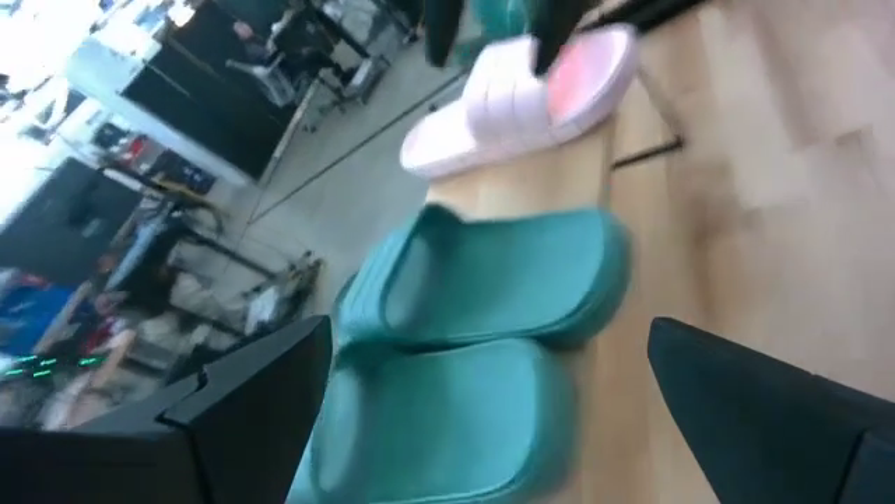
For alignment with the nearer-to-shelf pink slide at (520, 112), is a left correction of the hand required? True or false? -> False
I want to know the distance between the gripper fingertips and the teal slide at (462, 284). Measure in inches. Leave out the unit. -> 7.7
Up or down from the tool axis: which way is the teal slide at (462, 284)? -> down
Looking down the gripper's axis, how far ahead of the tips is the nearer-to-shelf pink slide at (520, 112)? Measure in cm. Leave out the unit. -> 25.6
